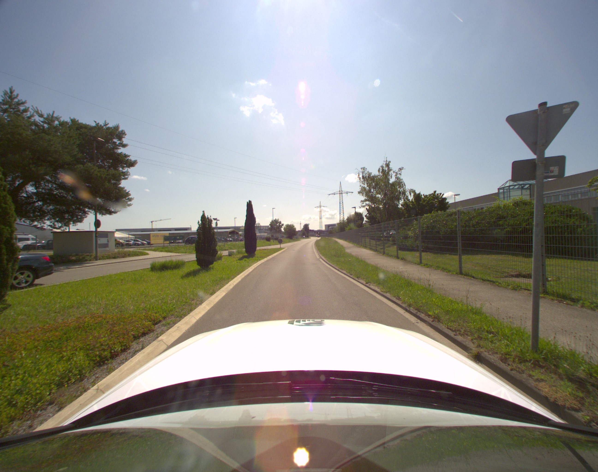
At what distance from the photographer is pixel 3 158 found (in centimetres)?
386

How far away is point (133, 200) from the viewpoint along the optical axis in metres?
16.9

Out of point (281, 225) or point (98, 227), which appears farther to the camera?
point (281, 225)

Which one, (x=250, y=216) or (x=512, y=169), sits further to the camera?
(x=250, y=216)

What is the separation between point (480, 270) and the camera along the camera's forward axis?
762cm

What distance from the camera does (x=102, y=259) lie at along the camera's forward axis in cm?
1584

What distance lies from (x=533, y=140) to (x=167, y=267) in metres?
11.9

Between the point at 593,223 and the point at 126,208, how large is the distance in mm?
25259

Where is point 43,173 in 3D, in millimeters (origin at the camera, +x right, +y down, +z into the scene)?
(-13489, -3128, 11602)

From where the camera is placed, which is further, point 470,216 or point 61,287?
point 470,216

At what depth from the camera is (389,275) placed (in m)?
6.93

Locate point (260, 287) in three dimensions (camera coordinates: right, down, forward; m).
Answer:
(-1.27, 1.58, 6.72)

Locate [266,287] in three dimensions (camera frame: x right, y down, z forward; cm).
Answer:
(-112, 159, 679)

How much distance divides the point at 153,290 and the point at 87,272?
765cm

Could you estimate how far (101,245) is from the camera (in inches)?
692

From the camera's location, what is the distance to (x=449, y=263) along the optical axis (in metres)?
9.10

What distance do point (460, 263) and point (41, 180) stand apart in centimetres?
2096

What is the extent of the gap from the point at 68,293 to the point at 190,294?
3520 millimetres

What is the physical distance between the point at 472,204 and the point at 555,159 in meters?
71.0

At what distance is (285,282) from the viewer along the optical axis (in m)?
7.47

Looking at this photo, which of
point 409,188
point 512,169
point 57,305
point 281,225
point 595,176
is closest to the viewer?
point 512,169

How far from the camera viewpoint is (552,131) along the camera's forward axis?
7.77 feet

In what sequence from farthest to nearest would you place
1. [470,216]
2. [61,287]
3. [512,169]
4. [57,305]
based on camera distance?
[470,216] → [61,287] → [57,305] → [512,169]
